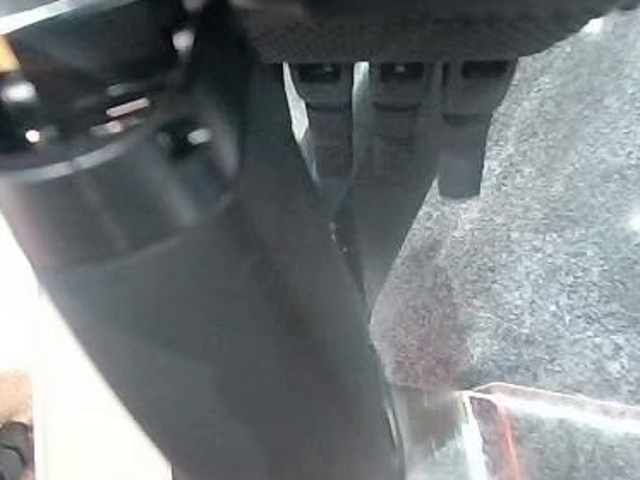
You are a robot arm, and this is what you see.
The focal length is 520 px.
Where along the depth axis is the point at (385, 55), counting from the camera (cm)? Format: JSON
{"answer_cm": 7.5}
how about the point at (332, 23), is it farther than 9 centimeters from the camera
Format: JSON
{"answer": false}
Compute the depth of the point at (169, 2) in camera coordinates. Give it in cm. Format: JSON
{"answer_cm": 5.9}
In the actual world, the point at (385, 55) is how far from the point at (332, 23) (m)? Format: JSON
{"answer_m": 0.013}
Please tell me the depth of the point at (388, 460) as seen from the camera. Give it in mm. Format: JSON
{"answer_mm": 121}
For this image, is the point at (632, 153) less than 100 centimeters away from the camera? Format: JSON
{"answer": true}
